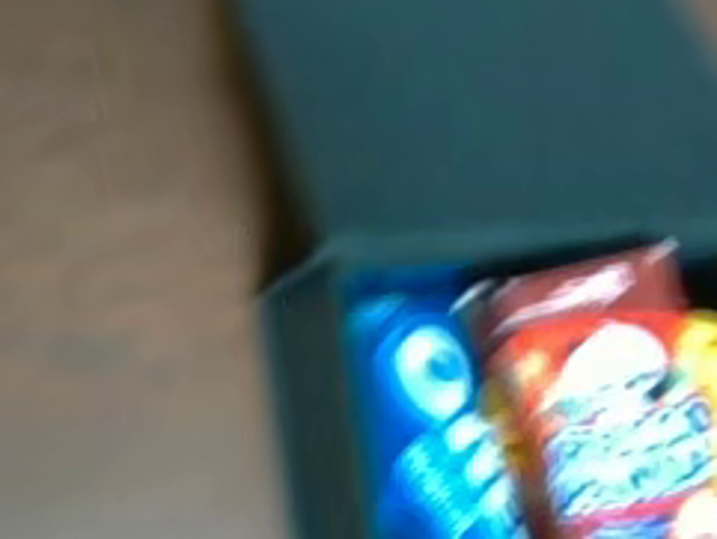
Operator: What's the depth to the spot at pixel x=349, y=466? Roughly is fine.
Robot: Estimated at 11 in.
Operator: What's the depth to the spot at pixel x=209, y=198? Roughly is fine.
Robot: Estimated at 14 in.
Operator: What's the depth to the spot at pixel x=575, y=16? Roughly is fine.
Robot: Estimated at 16 in.
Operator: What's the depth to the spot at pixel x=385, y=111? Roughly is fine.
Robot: Estimated at 13 in.
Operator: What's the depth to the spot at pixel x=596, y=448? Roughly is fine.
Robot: Estimated at 12 in.
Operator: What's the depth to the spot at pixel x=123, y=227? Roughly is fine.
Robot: Estimated at 14 in.
